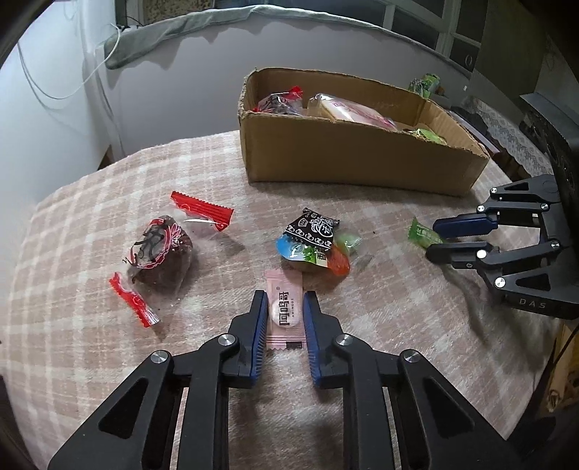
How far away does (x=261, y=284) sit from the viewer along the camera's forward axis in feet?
0.436

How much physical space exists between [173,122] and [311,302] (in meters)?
0.665

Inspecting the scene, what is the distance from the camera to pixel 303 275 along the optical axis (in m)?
0.138

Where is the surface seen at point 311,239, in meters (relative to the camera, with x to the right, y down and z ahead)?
(0.015, 0.000, 0.127)

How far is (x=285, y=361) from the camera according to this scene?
0.106 meters

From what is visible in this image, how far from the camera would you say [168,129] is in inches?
21.42

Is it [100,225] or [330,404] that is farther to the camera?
[100,225]

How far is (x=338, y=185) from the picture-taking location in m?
0.188

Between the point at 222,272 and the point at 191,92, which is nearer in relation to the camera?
the point at 222,272

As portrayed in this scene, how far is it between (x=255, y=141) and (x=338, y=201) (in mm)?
81

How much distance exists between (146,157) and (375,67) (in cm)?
78.7

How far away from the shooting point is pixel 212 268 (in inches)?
5.37

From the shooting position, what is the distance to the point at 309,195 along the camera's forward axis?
17.9 cm

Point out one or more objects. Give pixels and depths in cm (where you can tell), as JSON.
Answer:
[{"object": "table", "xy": [91, 203]}, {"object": "pink candy packet", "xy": [283, 310], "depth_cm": 12.2}, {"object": "orange wrapper", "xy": [338, 264], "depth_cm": 13.2}, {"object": "pale green sweet", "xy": [349, 241], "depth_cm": 14.0}, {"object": "black patterned packet", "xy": [314, 229], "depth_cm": 13.4}]

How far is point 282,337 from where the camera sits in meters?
0.113

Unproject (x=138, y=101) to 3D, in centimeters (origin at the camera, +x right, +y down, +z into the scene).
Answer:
(-41.1, -38.9, 42.9)
